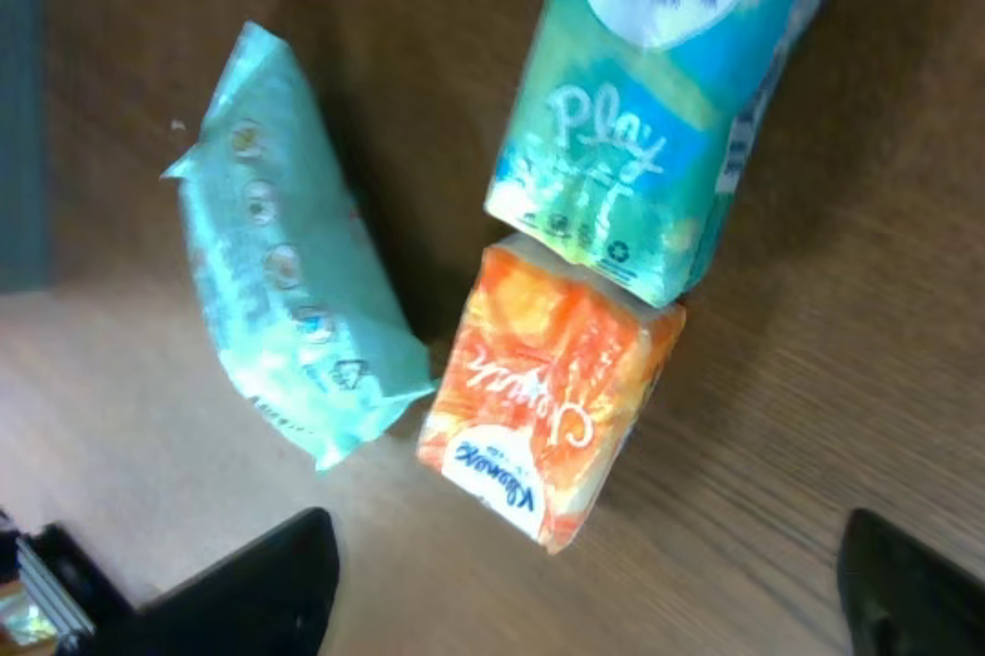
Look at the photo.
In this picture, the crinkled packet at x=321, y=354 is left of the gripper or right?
Left, no doubt.
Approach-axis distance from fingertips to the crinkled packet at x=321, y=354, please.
I'd say 3.2 in.
